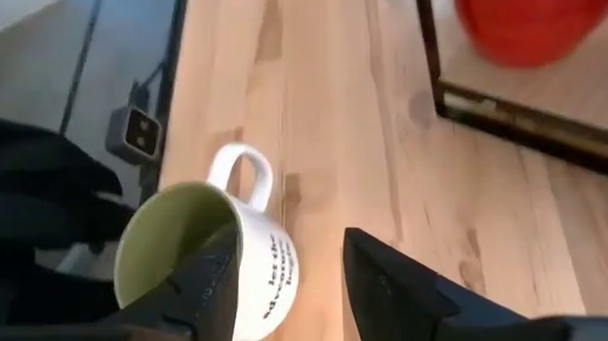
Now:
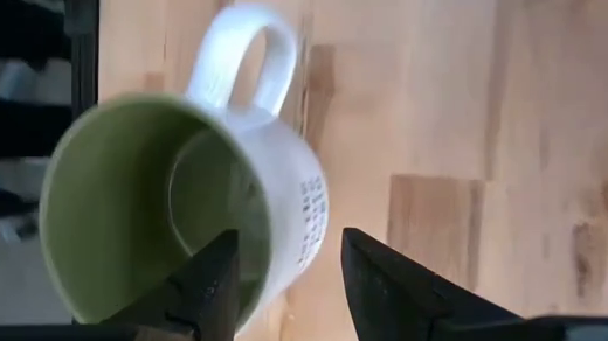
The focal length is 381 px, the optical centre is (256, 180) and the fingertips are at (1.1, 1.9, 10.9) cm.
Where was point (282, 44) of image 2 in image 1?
[262, 169]
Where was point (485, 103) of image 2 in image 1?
[389, 193]
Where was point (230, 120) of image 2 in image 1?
[231, 198]
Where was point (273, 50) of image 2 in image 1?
[258, 174]
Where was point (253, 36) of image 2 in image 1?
[240, 156]
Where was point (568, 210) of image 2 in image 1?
[452, 254]
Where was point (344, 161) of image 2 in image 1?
[309, 242]
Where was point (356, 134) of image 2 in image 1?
[315, 223]
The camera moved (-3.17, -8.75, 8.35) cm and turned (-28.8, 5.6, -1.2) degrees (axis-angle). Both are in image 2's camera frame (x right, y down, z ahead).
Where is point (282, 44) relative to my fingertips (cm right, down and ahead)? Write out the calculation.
Match in image 1: (262, 169)
Lens distortion: small
Corrected for the turn = (262, 169) rotated by (28.8, -5.6, 1.2) degrees = (224, -45)
Parallax in y = -45 - 44 = -89 px
Pixels from centre = -45 - 180 = -225 px
Depth = (focal length * move down - pixels from centre * move ahead) / parallax = (381 * (-8.75) - (-225) * 8.35) / (-89) = (-3333.75 - (-1878.75)) / (-89) = -1455 / (-89) = 16.3 cm
Right of the camera = (x - centre x) * depth / focal length = (282 - 256) * 16.3 / 381 = 1.1 cm
Down from the camera = (y - centre y) * depth / focal length = (44 - 180) * 16.3 / 381 = -5.8 cm
Offset = (right, down, depth) - fingertips = (1.1, -5.8, 16.3) - (1.1, 1.9, 10.9) = (0.0, -7.7, 5.4) cm
Between the fingers? no
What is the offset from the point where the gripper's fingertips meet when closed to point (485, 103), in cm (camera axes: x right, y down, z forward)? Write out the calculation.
Match in image 1: (389, 193)
Lens distortion: small
Corrected for the turn = (389, 193) rotated by (28.8, -5.6, 1.2) degrees = (362, -7)
Parallax in x = 362 - 485 = -123 px
Pixels from centre = 362 - 256 = 106 px
Depth = (focal length * move right - pixels from centre * move ahead) / parallax = (381 * (-3.17) - 106 * 8.35) / (-123) = (-1207.77 - 885.1) / (-123) = -2092.87 / (-123) = 17.0 cm
Right of the camera = (x - centre x) * depth / focal length = (485 - 256) * 17.0 / 381 = 10.2 cm
Down from the camera = (y - centre y) * depth / focal length = (103 - 180) * 17.0 / 381 = -3.4 cm
Offset = (right, down, depth) - fingertips = (10.2, -3.4, 17.0) - (1.1, 1.9, 10.9) = (9.1, -5.3, 6.1) cm
Between the fingers? no
